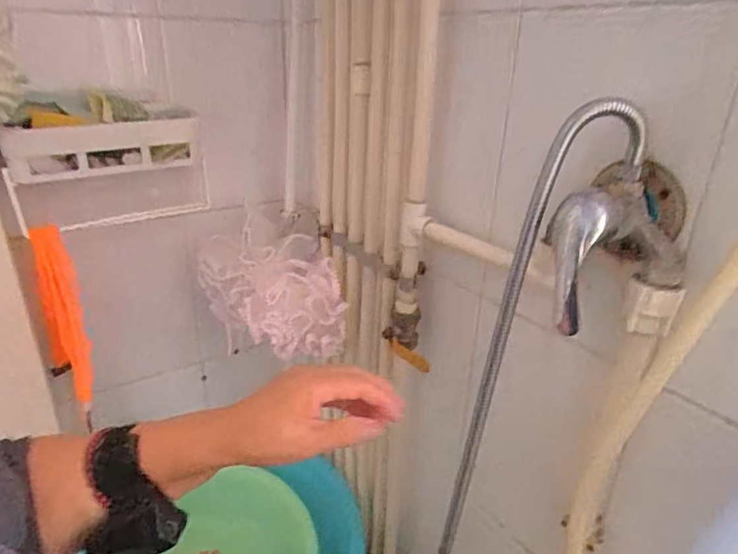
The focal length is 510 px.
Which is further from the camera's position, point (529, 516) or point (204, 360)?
point (204, 360)

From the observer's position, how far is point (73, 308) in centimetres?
73.4

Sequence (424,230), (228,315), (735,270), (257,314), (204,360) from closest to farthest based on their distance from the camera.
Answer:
(735,270) < (424,230) < (257,314) < (228,315) < (204,360)

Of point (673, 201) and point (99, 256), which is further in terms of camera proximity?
point (99, 256)

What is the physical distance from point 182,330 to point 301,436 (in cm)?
68.2

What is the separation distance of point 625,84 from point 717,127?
9.2 cm

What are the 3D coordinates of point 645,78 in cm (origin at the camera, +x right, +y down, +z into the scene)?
(23.1, -16.6, 44.0)

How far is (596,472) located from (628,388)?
0.327 ft

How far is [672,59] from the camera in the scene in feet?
1.375

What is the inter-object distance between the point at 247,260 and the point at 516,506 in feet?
1.727

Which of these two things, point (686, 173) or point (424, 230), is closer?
point (686, 173)

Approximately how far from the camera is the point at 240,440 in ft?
1.223

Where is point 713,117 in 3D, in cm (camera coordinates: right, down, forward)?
(26.0, -12.1, 39.8)

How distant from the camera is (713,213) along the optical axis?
0.404 meters

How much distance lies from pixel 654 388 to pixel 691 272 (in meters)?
0.100

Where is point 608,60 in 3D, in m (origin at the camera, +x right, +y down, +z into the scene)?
(0.209, -0.189, 0.459)

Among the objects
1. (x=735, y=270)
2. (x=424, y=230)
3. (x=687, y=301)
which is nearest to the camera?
(x=735, y=270)

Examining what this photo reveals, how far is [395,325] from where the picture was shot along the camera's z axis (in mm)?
694

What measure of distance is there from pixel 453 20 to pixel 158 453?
1.886 ft

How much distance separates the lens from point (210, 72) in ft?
3.688

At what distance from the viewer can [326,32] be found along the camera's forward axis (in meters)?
0.856

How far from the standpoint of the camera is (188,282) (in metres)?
0.948

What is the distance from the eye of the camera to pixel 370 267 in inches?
27.94
